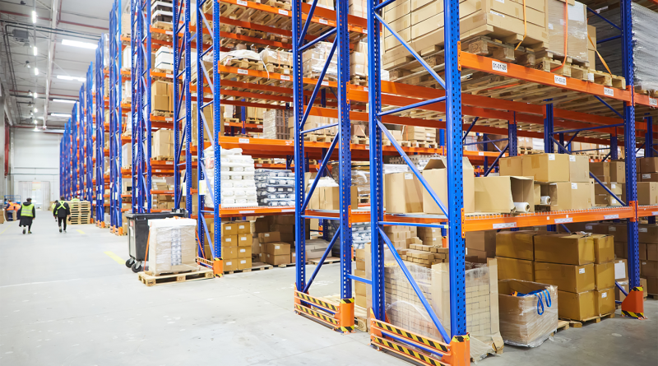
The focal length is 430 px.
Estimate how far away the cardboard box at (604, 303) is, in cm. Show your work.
Edges: (604, 288), (604, 314)
Real size: about 30.7 cm
Apparent size = 314 - 288 = 26 px
Distance = focal length * real size / apparent size = 430 * 30.7 / 26 = 507.7 cm
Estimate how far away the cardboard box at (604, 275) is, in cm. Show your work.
Edges: (604, 262), (604, 289)
Real size: about 32.1 cm
Apparent size = 289 - 262 = 27 px
Distance = focal length * real size / apparent size = 430 * 32.1 / 27 = 511.2 cm
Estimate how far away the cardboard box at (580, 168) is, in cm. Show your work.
Edges: (579, 155), (579, 182)
Real size: about 31.4 cm
Apparent size = 182 - 155 = 27 px
Distance = focal length * real size / apparent size = 430 * 31.4 / 27 = 500.1 cm
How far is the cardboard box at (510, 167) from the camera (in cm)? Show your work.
Edges: (499, 165), (522, 165)
Real size: about 28.1 cm
Apparent size = 522 - 499 = 23 px
Distance = focal length * real size / apparent size = 430 * 28.1 / 23 = 525.3 cm
